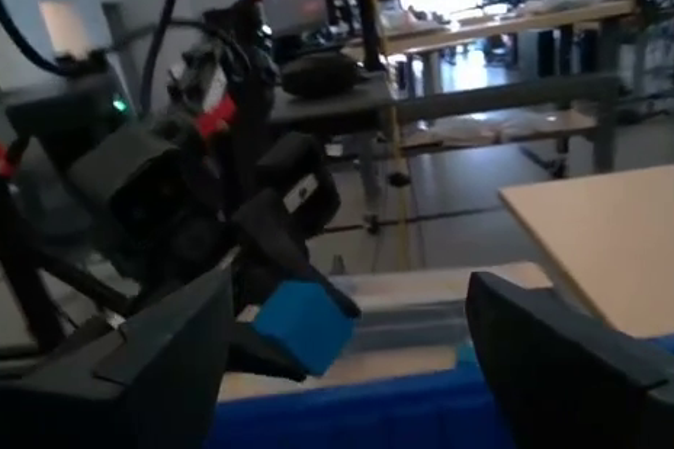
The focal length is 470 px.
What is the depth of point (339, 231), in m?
2.521
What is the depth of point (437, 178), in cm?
309.0
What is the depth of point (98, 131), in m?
0.268
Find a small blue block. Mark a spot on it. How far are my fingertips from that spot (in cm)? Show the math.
Where the fingertips would meet: pixel (352, 289), depth: about 10.9 cm
Small blue block: pixel (302, 321), depth: about 20.6 cm
Forward = object depth - fingertip depth = 20.6 - 10.9 = 9.7 cm
Right of the fingertips: about -1.2 cm
Down from the fingertips: about 3.1 cm
Distance = sqrt(forward^2 + right^2 + down^2) = sqrt(9.7^2 + (-1.2)^2 + 3.1^2) = 10.3 cm
